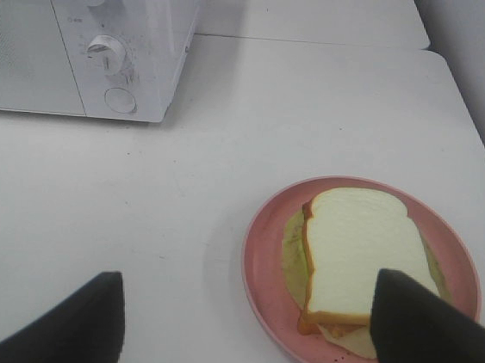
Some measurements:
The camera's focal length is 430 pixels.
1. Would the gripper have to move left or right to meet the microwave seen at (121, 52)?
left
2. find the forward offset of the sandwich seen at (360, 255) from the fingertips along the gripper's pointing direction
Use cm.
21.1cm
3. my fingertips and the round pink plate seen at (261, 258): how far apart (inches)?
11.3in
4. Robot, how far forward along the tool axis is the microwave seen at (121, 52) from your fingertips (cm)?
36.8cm
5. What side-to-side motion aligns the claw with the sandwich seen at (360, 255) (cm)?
9.7cm right
